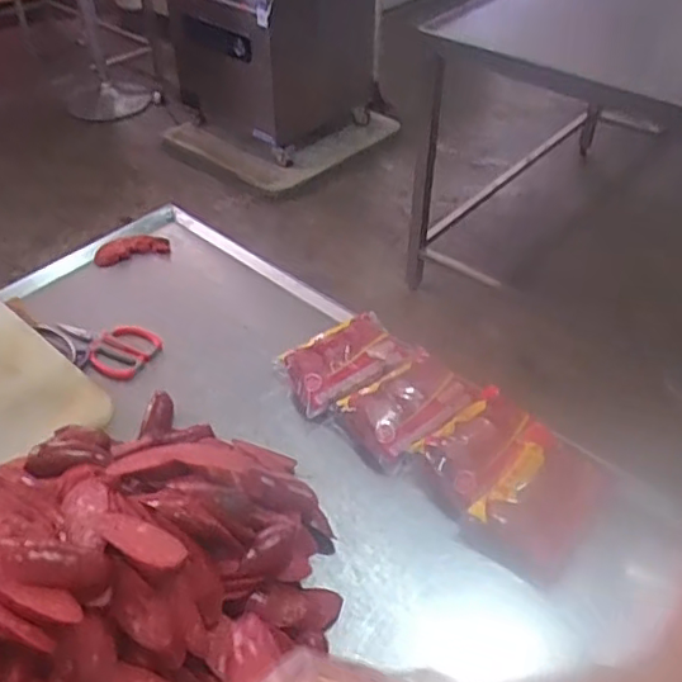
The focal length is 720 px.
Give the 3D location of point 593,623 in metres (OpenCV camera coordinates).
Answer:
(0.222, 0.247, 0.635)

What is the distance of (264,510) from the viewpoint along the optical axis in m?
0.671

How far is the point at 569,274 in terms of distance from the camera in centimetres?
177.4

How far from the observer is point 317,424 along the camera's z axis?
808mm

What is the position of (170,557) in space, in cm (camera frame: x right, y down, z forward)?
(-12.3, 15.6, 52.5)

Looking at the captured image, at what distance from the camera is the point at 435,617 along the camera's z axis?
0.653 meters

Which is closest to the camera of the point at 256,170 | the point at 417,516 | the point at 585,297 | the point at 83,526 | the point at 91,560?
the point at 91,560

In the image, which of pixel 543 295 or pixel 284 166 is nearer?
pixel 543 295

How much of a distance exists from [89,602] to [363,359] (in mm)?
404

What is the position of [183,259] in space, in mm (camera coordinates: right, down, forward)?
(-223, -115, 1022)

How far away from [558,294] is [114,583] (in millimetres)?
1500

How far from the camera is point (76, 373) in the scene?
0.829m

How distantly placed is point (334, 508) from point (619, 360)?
1369 millimetres

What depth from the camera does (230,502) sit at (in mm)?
612

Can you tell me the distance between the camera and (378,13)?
8.562ft

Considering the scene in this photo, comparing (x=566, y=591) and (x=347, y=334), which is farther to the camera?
(x=347, y=334)

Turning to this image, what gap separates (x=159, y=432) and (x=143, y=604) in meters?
0.269

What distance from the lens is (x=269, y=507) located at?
2.222 ft

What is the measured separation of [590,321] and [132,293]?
1253 mm

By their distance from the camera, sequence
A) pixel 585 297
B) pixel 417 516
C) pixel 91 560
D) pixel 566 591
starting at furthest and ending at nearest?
pixel 585 297, pixel 417 516, pixel 566 591, pixel 91 560

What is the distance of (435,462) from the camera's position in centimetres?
73.6

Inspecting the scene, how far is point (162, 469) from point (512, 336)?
1435mm

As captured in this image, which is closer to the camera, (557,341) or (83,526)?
(83,526)
